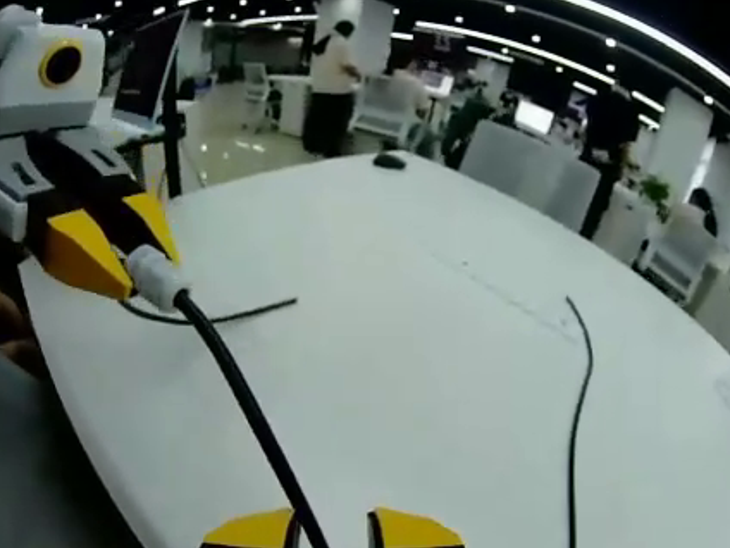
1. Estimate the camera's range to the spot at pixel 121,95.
Approximately 65.6 centimetres.
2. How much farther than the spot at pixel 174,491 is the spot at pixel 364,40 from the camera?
Approximately 458.6 centimetres.
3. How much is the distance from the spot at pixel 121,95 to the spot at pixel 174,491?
Approximately 86.5 centimetres.
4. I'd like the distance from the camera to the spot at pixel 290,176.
Approximately 84.0 centimetres.
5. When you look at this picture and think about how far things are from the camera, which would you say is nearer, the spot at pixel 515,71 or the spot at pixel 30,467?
The spot at pixel 30,467.
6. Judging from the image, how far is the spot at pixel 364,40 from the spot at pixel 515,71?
Approximately 278.4 centimetres.
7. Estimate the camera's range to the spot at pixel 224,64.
Approximately 494.9 centimetres.
